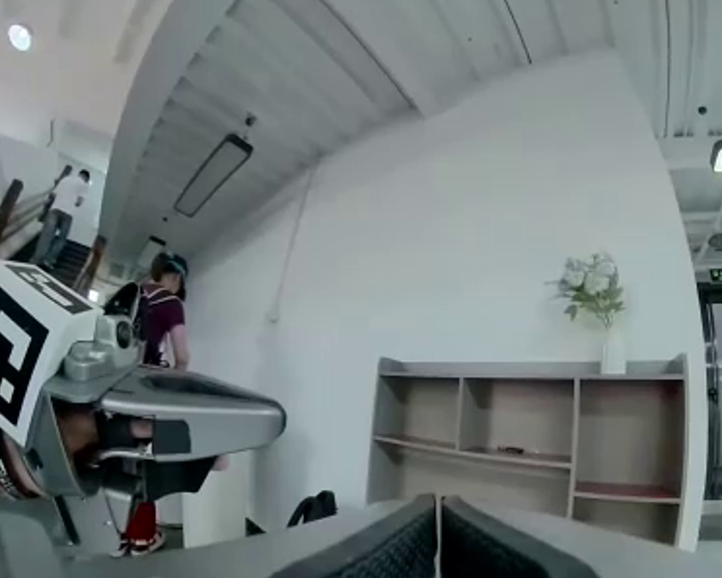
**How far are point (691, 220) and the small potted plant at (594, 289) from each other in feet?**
8.1

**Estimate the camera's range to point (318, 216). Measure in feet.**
6.8

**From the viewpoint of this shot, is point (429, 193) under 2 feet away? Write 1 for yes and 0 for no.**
0

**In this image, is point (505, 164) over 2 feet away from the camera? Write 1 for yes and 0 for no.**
1

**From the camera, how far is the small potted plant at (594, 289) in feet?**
2.0

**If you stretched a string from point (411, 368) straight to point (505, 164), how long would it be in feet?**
3.2

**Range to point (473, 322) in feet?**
3.3

